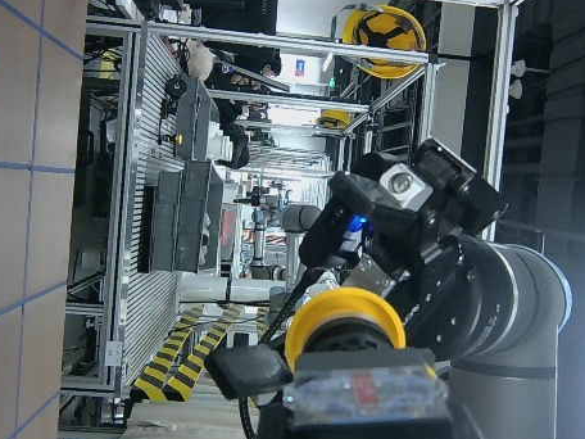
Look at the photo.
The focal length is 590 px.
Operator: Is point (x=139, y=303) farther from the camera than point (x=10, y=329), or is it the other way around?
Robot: point (x=139, y=303)
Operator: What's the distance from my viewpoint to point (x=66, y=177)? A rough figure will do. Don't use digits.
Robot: one hundred twenty-four centimetres
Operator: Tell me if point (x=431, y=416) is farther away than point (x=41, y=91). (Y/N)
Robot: N
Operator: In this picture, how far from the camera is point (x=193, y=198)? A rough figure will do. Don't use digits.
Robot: two hundred twelve centimetres
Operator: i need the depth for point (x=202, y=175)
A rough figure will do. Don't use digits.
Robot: two hundred twelve centimetres
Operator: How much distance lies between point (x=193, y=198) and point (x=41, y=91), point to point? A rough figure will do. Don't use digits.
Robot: one hundred six centimetres
